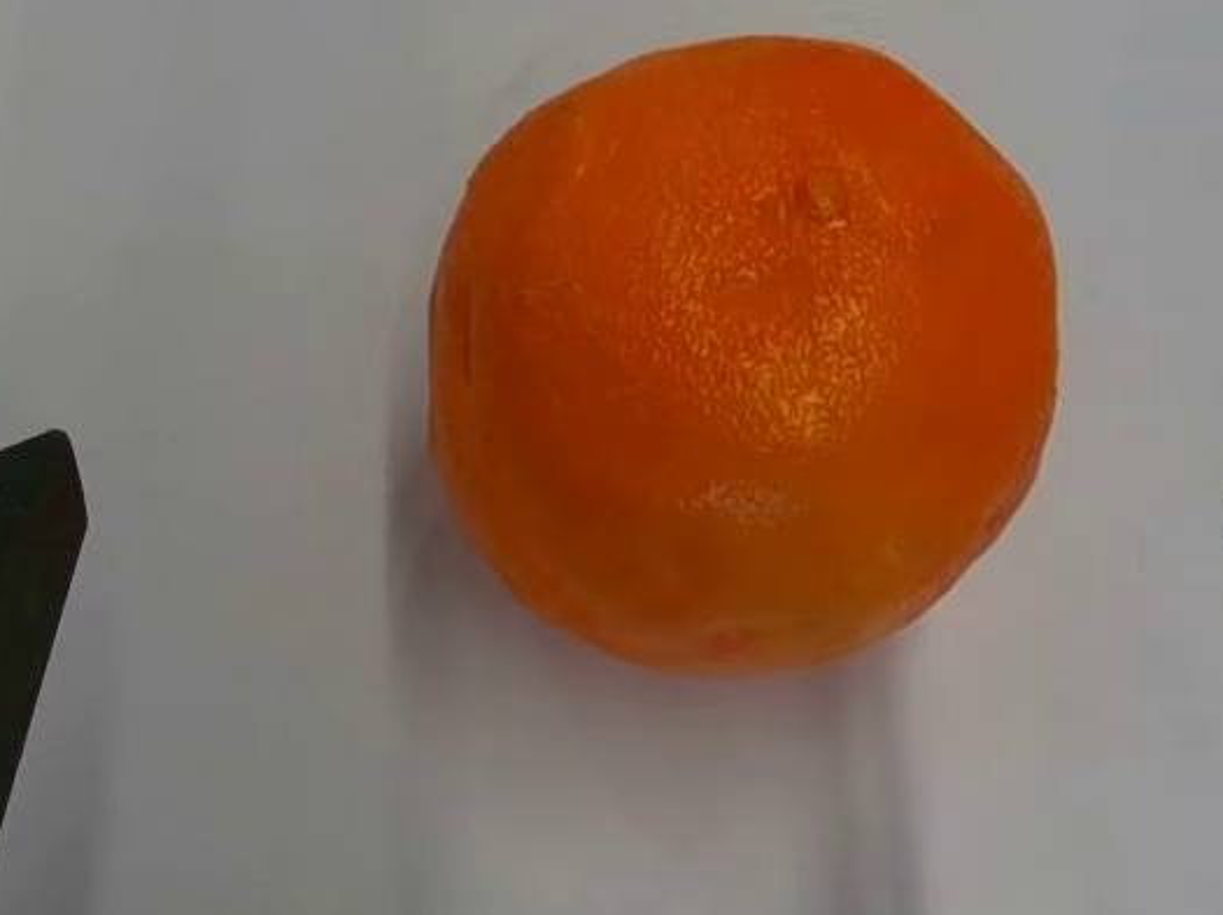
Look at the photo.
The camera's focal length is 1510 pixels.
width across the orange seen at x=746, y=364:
7.1 centimetres
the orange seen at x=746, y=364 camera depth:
15.6 centimetres
